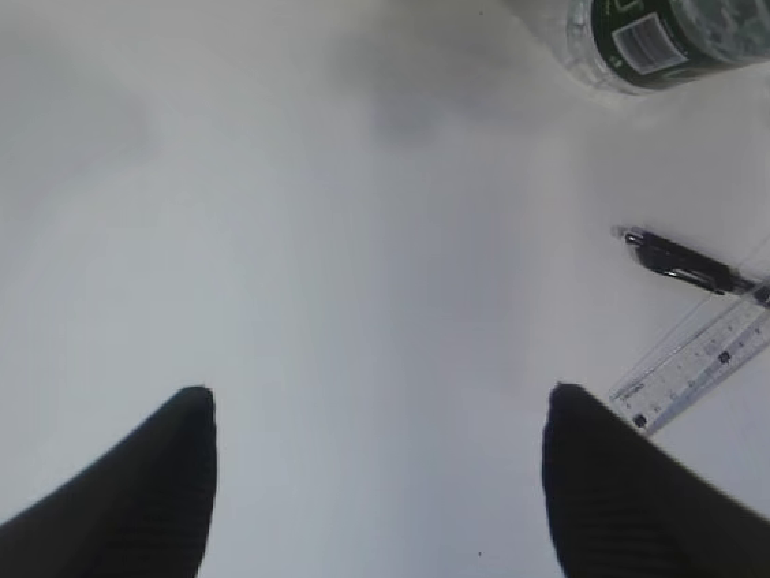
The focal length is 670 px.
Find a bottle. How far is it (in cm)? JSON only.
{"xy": [664, 19], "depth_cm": 23.6}
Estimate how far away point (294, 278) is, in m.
0.299
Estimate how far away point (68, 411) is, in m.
0.290
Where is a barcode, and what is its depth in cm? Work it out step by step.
Pixel: (646, 47)
Endpoints: (632, 23), (662, 69)
Size in pixels = sqrt((662 - 632)^2 + (69 - 23)^2) = 55 px
True size: about 2.1 cm
Depth = focal length * true size / size in pixels = 670 * 2.1 / 55 = 25.6 cm
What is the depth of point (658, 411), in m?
0.329
